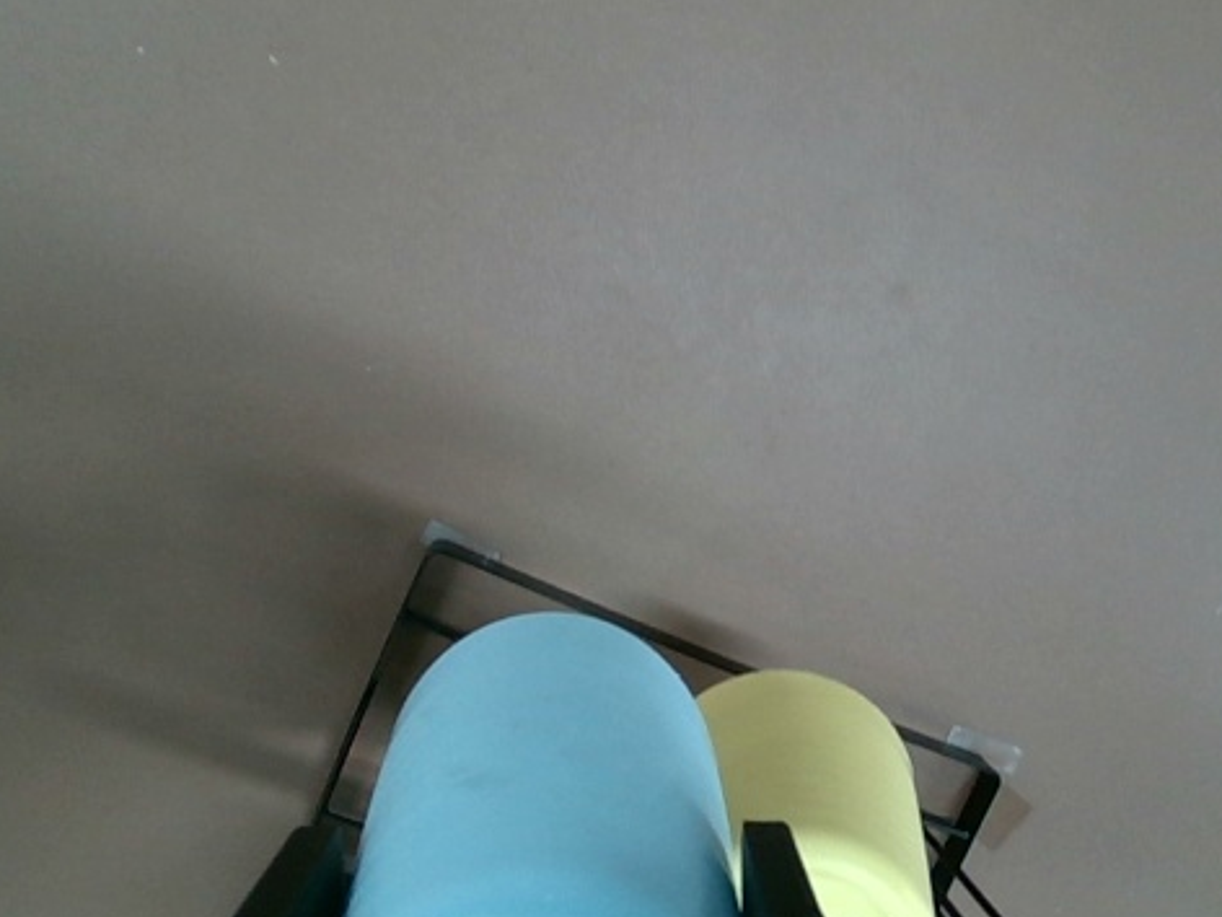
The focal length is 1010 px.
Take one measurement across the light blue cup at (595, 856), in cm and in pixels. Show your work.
Actual size ≈ 5.0 cm
Edge pixels: (361, 856), (726, 856)
Apparent size = 726 - 361 = 365 px
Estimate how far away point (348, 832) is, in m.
0.356
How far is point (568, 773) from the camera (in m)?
0.139
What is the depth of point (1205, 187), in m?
0.355
